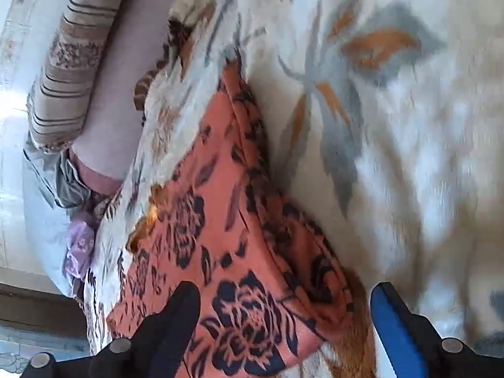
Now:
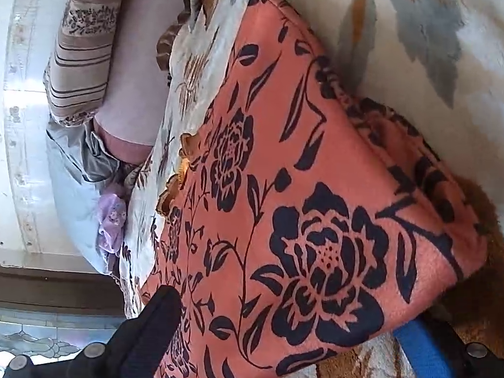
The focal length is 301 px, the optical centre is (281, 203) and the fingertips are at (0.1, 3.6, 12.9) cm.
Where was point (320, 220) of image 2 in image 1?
[250, 294]
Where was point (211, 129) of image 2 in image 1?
[177, 190]
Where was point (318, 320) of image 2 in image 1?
[246, 360]
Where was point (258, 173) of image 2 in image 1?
[210, 247]
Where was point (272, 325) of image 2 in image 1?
[212, 361]
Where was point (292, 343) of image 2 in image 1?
[228, 374]
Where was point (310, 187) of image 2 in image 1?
[244, 270]
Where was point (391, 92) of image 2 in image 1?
[309, 196]
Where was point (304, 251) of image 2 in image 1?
[238, 312]
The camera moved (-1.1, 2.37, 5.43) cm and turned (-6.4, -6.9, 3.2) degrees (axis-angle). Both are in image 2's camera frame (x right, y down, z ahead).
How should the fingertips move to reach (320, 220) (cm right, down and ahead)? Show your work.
In image 1: (250, 294)
Lens distortion: too large to triangulate
Depth ≈ 11.4 cm
Right of the camera = (x − centre x) × depth / focal length = (320 − 281) × 11.4 / 301 = 1.5 cm
Down from the camera = (y − centre y) × depth / focal length = (220 − 203) × 11.4 / 301 = 0.6 cm
From the fingertips = (right, down, depth) − fingertips = (1.5, 0.6, 11.4) − (0.1, 3.6, 12.9) = (1.4, -3.0, -1.5) cm
If I closed now, would that point be between the fingertips? no
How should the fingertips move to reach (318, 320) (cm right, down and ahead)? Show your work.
In image 1: (246, 360)
Lens distortion: too large to triangulate
Depth ≈ 10.9 cm
Right of the camera ≈ 1.4 cm
Down from the camera ≈ 4.5 cm
From the fingertips = (right, down, depth) − fingertips = (1.4, 4.5, 10.9) − (0.1, 3.6, 12.9) = (1.3, 0.9, -2.0) cm
If I closed now, would that point be between the fingertips? yes
